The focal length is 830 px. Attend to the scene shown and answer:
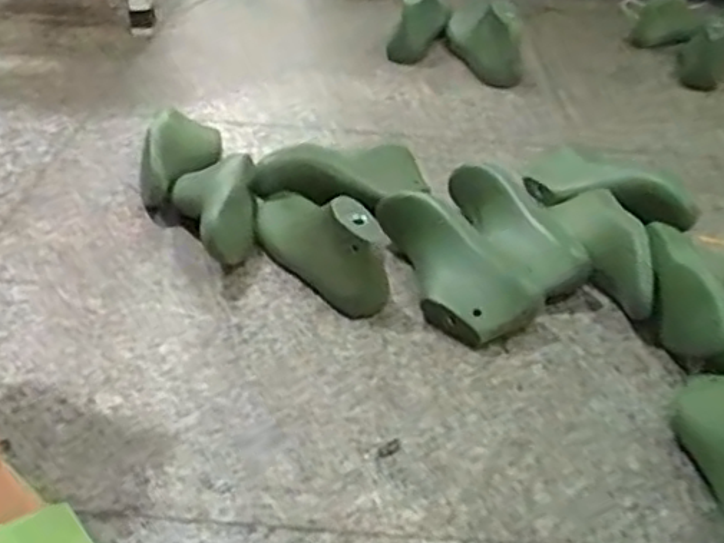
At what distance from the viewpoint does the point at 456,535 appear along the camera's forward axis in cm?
53.2

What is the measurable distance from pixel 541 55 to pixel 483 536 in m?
0.911

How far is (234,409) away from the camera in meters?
0.617

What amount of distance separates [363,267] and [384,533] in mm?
240

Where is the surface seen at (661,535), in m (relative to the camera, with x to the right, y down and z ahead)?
(0.196, 0.173, 0.549)

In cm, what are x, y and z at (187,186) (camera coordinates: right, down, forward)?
(-17.2, -8.3, 81.4)

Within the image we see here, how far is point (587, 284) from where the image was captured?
773 mm

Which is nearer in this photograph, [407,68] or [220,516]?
[220,516]

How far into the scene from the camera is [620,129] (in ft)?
3.634

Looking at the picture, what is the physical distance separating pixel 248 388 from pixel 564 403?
24.4 cm

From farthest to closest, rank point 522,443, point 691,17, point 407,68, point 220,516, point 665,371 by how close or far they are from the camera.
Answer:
point 691,17 → point 407,68 → point 665,371 → point 522,443 → point 220,516

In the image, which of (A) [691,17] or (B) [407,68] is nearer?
(B) [407,68]

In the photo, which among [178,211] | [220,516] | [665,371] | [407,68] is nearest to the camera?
[220,516]

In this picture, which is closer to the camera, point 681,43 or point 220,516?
point 220,516

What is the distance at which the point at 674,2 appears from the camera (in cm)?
142.9

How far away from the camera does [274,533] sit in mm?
523

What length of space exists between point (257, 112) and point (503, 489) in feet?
2.057

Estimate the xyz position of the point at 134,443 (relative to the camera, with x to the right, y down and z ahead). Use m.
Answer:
(-0.158, 0.119, 0.575)

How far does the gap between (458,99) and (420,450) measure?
2.194ft

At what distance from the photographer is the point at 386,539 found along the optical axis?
0.522 m

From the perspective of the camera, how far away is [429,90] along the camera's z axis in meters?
1.167

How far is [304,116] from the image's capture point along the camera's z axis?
3.366 ft

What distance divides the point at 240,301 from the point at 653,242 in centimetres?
38.6
